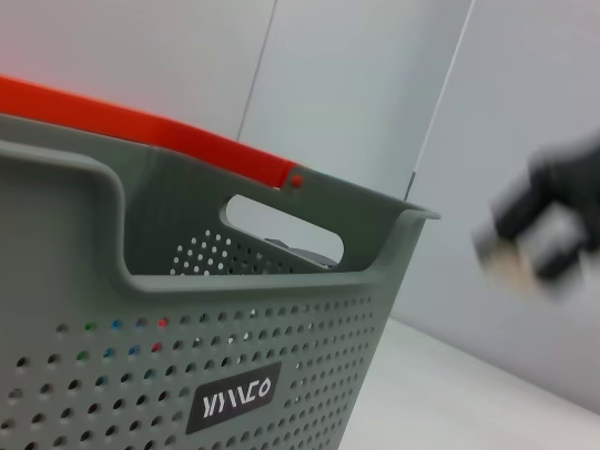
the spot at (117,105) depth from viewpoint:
500 millimetres.
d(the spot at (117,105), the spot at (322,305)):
262 millimetres.
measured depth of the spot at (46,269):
191 millimetres.
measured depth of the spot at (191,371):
257 millimetres.
